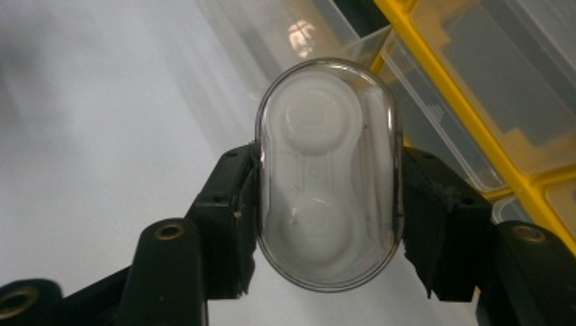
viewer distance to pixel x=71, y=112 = 30.7 centimetres
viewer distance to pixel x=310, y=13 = 34.6 centimetres
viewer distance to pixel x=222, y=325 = 26.8 centimetres
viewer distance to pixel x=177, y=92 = 31.6 centimetres
